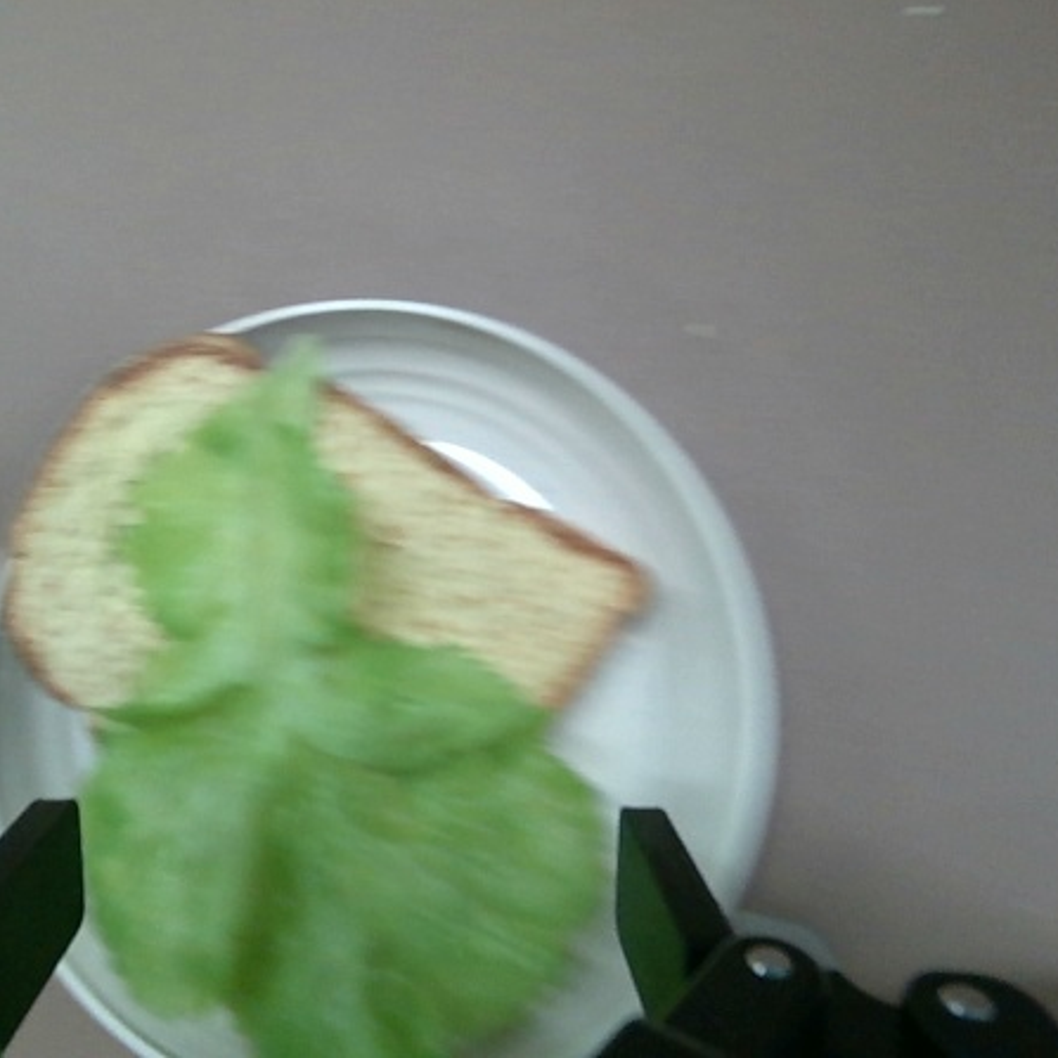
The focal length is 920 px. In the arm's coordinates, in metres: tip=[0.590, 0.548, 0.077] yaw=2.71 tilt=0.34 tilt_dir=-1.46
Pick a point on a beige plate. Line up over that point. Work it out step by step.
Beige plate: pixel (699, 654)
Going straight down, the gripper lands at: (398, 796)
Error right in the image ≈ 0.069 m
Error up in the image ≈ 0.030 m
Image right, in the arm's axes = (cos(yaw), sin(yaw)) = (cos(2.71), sin(2.71)) = (-0.908, 0.418)
Image up, in the arm's axes = (-sin(yaw), cos(yaw)) = (-0.418, -0.908)
Move = error right × image right + error up × image up = 0.069 × (-0.908, 0.418) + 0.030 × (-0.418, -0.908) = (-0.075, 0.002) m
New position = tip + move = (0.590, 0.548) + (-0.075, 0.002) = (0.515, 0.550) m
Distance to move = √((-0.075)² + 0.002²) = 0.075 m
Lined up before moving (within 0.02 m)? 0.075 ≥ 0.02, so no
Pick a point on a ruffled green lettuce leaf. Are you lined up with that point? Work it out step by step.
Ruffled green lettuce leaf: pixel (330, 822)
Going straight down, the gripper lands at: (398, 796)
Error right in the image ≈ -0.014 m
Error up in the image ≈ -0.005 m
Image right, in the arm's axes = (cos(yaw), sin(yaw)) = (cos(2.71), sin(2.71)) = (-0.908, 0.418)
Image up, in the arm's axes = (-sin(yaw), cos(yaw)) = (-0.418, -0.908)
Move = error right × image right + error up × image up = -0.014 × (-0.908, 0.418) + (-0.005) × (-0.418, -0.908) = (0.015, -0.001) m
New position = tip + move = (0.590, 0.548) + (0.015, -0.001) = (0.605, 0.547) m
Distance to move = √(0.015² + (-0.001)²) = 0.015 m
Lined up (within 0.02 m)? 0.015 < 0.02, so yes
